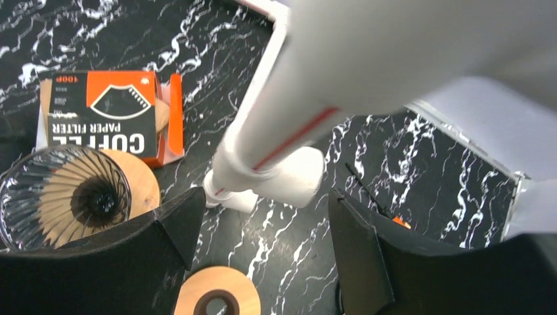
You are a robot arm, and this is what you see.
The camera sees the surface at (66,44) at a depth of 0.45 m.
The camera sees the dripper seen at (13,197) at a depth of 0.25 m.
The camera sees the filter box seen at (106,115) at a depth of 0.39 m.
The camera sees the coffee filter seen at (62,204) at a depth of 0.29 m.
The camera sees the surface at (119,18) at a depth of 0.48 m.
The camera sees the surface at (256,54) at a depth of 0.53 m.
